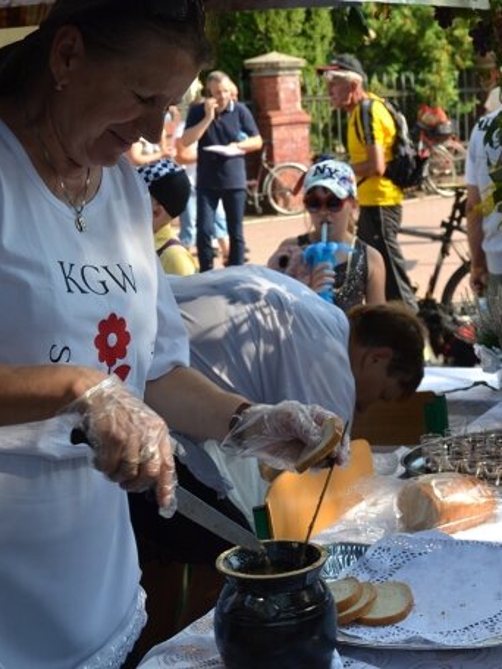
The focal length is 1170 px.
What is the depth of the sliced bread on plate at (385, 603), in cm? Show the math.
Edges: (357, 622), (410, 587)
Real size ~ 8.4 cm
Size in the image = sqrt((410 - 357)**2 + (622 - 587)**2) = 64 px
Distance from the camera = focal length * real size / size in the image = 1170 * 8.4 / 64 = 153.6 cm
